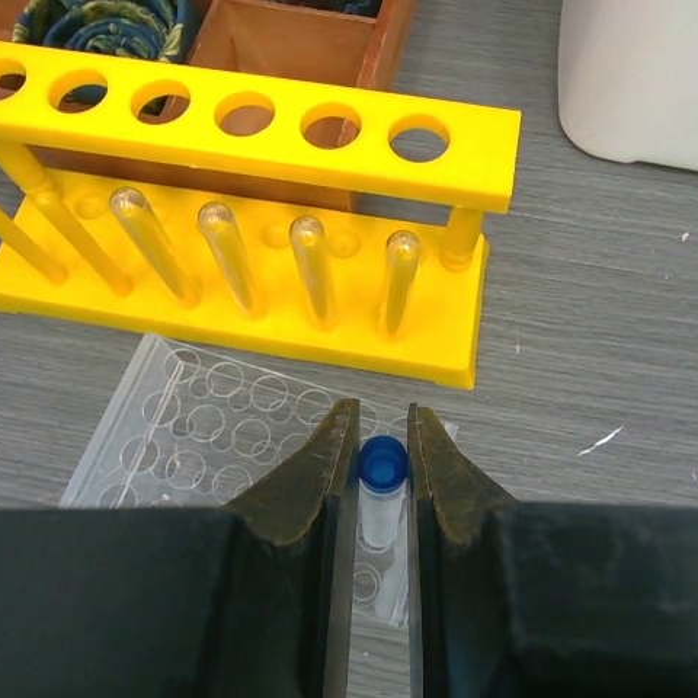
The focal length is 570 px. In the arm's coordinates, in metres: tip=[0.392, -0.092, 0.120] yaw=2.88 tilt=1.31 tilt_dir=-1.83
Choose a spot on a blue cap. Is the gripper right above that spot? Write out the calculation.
Blue cap: at (381, 468)
Spot straight below the gripper: (373, 492)
Offset right in the picture ≈ 0.000 m
Offset up in the picture ≈ -0.013 m (as if seen from straight overhead; perspective puts the point's pixel above the landing spot)
Picture right, in the arm's axes = (cos(yaw), sin(yaw)) = (cos(2.88), sin(2.88)) = (-0.966, 0.259)
Picture up, in the arm's axes = (-sin(yaw), cos(yaw)) = (-0.259, -0.966)
Move = offset right × picture right + offset up × picture up = 0.000 × (-0.966, 0.259) + (-0.013) × (-0.259, -0.966) = (0.003, 0.013) m
Goal = tip + move = (0.392, -0.092) + (0.003, 0.013) = (0.395, -0.079) m
Length of the move = √(0.003² + 0.013²) = 0.013 m
Lined up (within 0.02 m)? 0.013 < 0.02, so yes
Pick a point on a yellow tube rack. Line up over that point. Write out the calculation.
Yellow tube rack: at (111, 287)
Spot straight below the gripper: (373, 492)
Offset right in the picture ≈ -0.120 m
Offset up in the picture ≈ 0.083 m
Picture right, in the arm's axes = (cos(yaw), sin(yaw)) = (cos(2.88), sin(2.88)) = (-0.966, 0.259)
Picture up, in the arm's axes = (-sin(yaw), cos(yaw)) = (-0.259, -0.966)
Move = offset right × picture right + offset up × picture up = -0.120 × (-0.966, 0.259) + 0.083 × (-0.259, -0.966) = (0.094, -0.111) m
Goal = tip + move = (0.392, -0.092) + (0.094, -0.111) = (0.486, -0.203) m
Length of the move = √(0.094² + (-0.111)²) = 0.145 m
Lined up before the move (within 0.02 m)? 0.145 ≥ 0.02, so no
